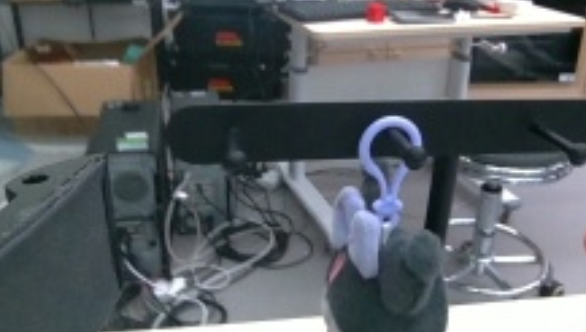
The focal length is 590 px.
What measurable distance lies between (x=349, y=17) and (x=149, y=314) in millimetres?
853

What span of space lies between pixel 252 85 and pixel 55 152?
0.932 m

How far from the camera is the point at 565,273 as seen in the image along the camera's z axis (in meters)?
1.566

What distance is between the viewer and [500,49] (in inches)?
102.96

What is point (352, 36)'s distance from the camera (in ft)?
4.250

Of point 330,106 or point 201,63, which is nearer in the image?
point 330,106

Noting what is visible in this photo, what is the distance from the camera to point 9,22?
2.908 m

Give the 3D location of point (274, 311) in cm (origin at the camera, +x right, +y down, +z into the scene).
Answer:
(-4.1, 35.4, 144.4)

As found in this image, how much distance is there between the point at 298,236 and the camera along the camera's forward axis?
5.682 feet

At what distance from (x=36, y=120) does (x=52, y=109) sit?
0.351 feet

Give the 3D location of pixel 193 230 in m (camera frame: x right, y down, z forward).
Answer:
(-0.276, 0.181, 1.687)

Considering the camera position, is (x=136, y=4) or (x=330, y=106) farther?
(x=136, y=4)

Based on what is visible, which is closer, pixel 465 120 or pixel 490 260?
pixel 465 120

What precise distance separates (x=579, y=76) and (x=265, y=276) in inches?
74.99

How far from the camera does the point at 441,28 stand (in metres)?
1.353

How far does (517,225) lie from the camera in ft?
5.876

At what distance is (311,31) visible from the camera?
1.309 metres

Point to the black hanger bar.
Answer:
(306, 130)
